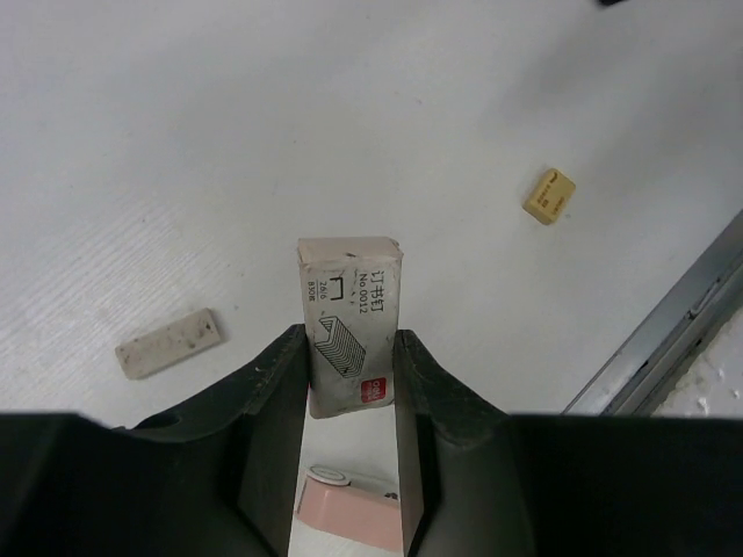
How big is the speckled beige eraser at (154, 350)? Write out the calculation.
Physical span: about 5.4 cm
Edges: (120, 365), (215, 325)
Apparent span = sqrt((215 - 120)^2 + (365 - 325)^2) = 103 px
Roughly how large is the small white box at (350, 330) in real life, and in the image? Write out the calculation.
Physical span: about 5.4 cm
Edges: (350, 238), (350, 411)
Apparent span = 411 - 238 = 173 px
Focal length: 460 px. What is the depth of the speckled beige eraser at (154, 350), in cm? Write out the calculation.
Depth = focal length * physical span / apparent span = 460 * 5.4 / 103 = 24.1 cm
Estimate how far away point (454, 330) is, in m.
0.293
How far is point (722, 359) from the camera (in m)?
0.328
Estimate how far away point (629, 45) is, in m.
0.344
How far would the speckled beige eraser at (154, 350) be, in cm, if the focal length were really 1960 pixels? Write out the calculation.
Depth = focal length * physical span / apparent span = 1960 * 5.4 / 103 = 102.8 cm
